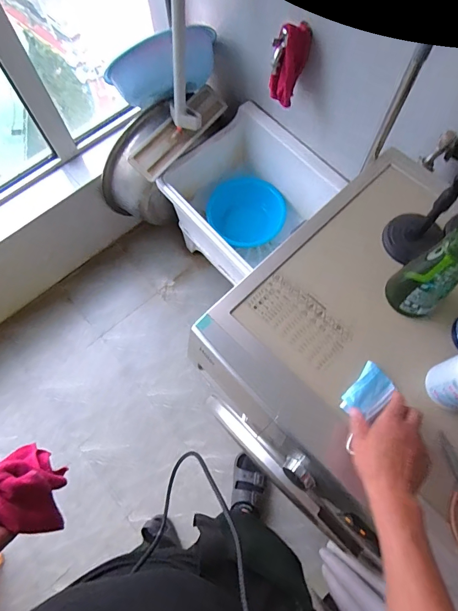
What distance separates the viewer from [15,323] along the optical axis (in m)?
1.51

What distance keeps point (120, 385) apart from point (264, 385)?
0.91 metres

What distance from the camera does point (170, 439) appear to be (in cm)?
135.7

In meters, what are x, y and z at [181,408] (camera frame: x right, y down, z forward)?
(-0.170, 0.373, 1.366)

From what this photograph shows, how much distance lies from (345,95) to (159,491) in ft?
4.45

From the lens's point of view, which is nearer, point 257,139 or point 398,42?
point 398,42

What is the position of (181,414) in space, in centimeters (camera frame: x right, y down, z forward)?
(-17.0, 39.3, 136.8)

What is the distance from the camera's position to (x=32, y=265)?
1.44 meters

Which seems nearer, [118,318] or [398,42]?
[398,42]

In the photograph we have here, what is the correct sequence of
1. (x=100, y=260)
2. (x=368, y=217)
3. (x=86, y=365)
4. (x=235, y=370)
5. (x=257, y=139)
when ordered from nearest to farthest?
(x=235, y=370) < (x=368, y=217) < (x=257, y=139) < (x=86, y=365) < (x=100, y=260)

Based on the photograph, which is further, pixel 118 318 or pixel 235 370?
pixel 118 318

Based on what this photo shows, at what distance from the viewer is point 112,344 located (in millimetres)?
1503

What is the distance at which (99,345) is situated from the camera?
1.49 metres

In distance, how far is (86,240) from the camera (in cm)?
155.0

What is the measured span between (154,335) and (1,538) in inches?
41.55

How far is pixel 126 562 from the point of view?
0.43m

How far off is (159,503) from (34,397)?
2.002 feet

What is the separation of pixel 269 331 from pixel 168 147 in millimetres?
817

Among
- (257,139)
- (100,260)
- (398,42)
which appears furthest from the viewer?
(100,260)

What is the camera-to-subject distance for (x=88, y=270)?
1609 mm

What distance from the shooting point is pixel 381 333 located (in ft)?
2.20

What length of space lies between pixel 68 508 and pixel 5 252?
91.4cm

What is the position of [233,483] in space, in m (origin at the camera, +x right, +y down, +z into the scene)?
(0.016, 0.602, 1.277)
